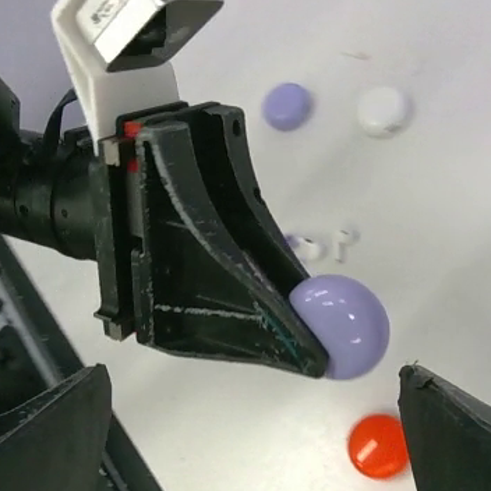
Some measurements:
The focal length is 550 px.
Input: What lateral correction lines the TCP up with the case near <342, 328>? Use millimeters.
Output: Right: 37 millimeters
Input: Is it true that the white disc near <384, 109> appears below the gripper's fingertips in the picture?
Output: No
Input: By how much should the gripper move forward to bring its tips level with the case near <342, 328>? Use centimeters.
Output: 6.1 centimeters
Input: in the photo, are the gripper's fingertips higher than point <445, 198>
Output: No
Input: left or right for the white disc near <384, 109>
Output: Right
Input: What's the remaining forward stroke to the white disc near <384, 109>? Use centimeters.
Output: 38.2 centimeters
